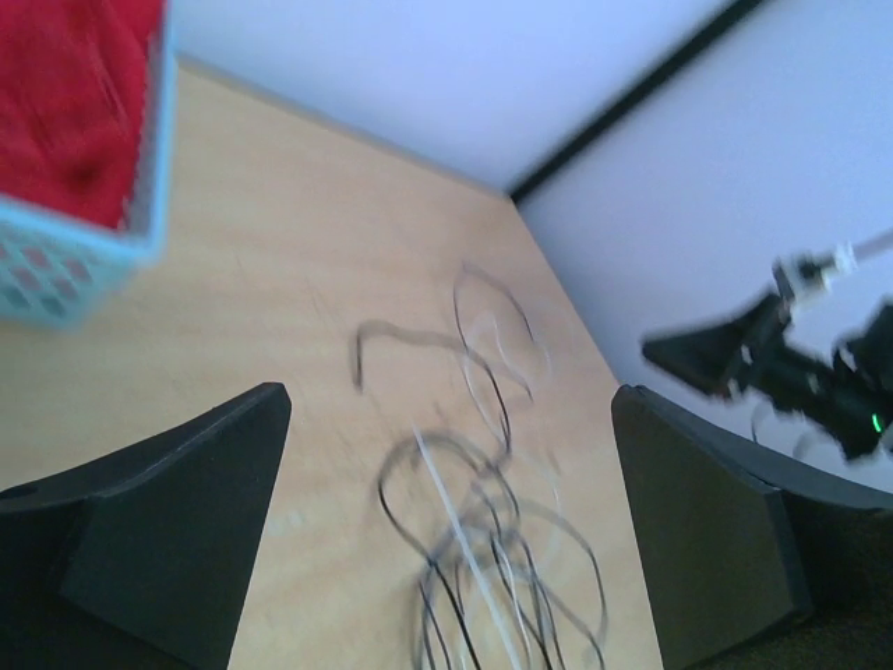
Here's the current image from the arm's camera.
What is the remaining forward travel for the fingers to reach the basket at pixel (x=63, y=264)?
0.087 m
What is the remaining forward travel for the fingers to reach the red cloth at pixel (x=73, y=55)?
0.205 m
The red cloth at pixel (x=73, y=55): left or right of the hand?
Left
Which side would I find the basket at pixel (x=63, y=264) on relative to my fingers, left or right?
Left
